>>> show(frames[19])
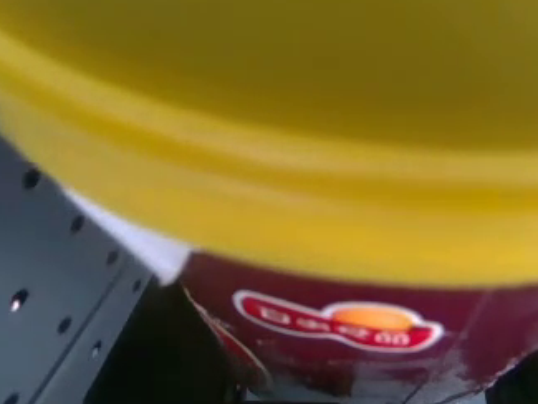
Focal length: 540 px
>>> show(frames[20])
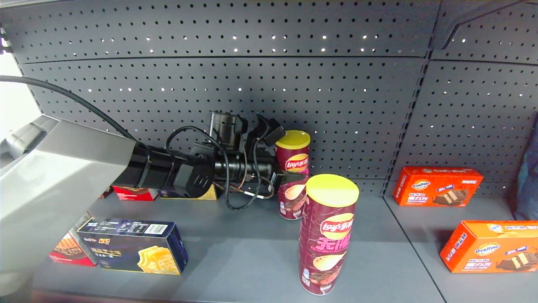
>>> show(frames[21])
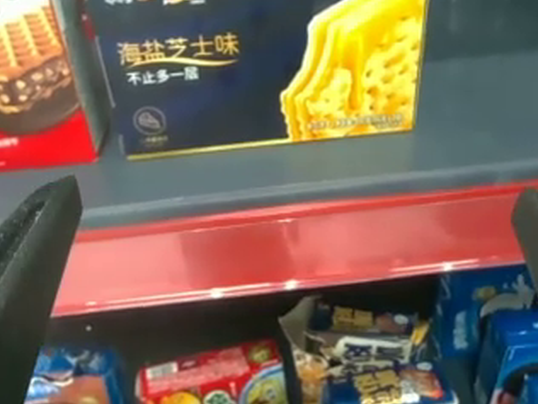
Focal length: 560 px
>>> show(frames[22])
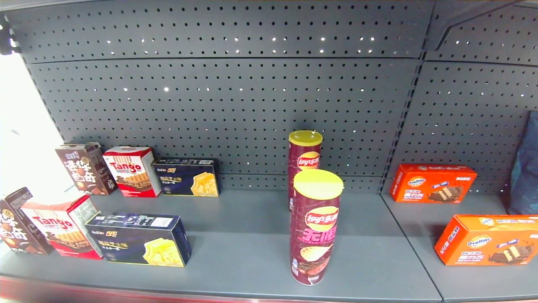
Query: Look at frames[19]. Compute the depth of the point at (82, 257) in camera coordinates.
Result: 169 millimetres
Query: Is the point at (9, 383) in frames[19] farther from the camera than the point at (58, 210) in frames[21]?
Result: yes
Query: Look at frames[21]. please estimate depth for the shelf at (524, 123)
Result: 304 millimetres
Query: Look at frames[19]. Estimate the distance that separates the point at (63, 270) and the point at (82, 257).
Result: 7 millimetres
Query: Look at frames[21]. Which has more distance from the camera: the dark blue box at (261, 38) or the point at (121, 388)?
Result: the point at (121, 388)
